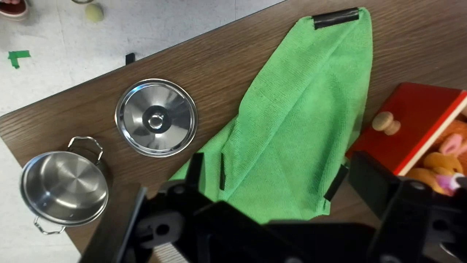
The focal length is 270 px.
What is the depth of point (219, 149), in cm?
33.1
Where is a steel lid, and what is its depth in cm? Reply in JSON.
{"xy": [155, 118], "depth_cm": 33.1}
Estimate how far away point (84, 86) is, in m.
0.32
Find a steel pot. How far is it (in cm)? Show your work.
Position in the image: (66, 188)
Edge pixels: (26, 204), (102, 170)
Span in the image = √((102 - 26)² + (204 - 170)²) = 83 px
Physical span ≈ 10.0 cm
Distance from the camera = focal length × physical span / span in the image = 270 × 10.0 / 83 = 32.5 cm
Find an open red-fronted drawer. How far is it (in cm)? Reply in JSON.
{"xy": [412, 124], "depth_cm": 24.7}
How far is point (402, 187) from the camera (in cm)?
11.5
